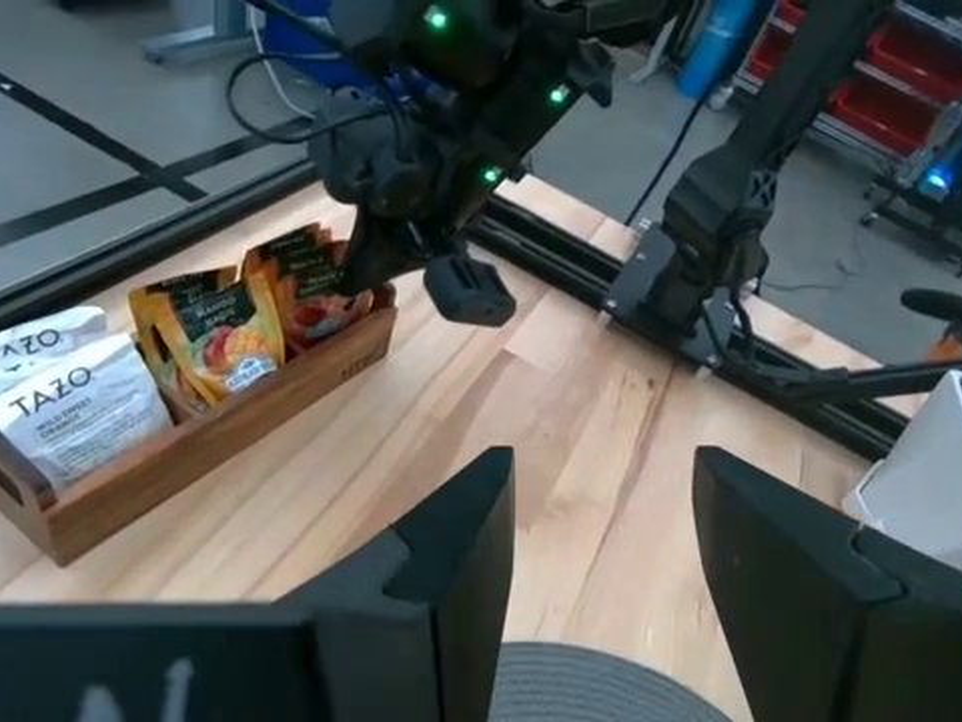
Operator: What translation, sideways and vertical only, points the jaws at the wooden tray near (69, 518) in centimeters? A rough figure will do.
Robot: 24 cm left, 12 cm down.
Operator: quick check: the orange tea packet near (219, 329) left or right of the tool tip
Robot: Left.
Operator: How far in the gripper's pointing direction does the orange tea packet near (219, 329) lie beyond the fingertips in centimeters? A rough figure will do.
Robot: 27 cm.
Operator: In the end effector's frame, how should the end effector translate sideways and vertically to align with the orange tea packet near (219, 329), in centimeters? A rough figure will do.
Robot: 21 cm left, 5 cm down.
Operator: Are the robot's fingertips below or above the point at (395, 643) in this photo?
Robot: Above.
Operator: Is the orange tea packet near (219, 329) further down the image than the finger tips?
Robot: No.
